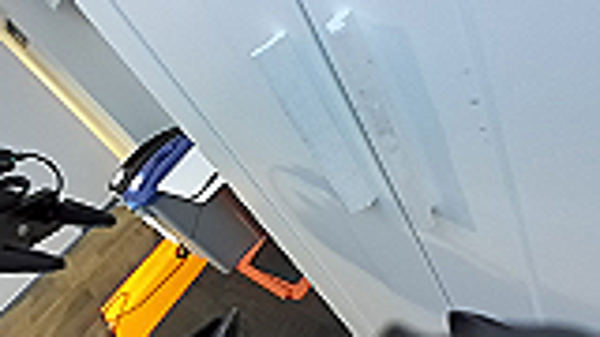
In the real scene, pixel <125, 39> and pixel <346, 80> are separated by 36.0 cm, point to point.
Between pixel <365, 58> and pixel <553, 117>, the one more in the foreground is pixel <553, 117>.
From the camera's viewpoint, the farther of pixel <125, 39> and pixel <151, 106> is pixel <151, 106>.
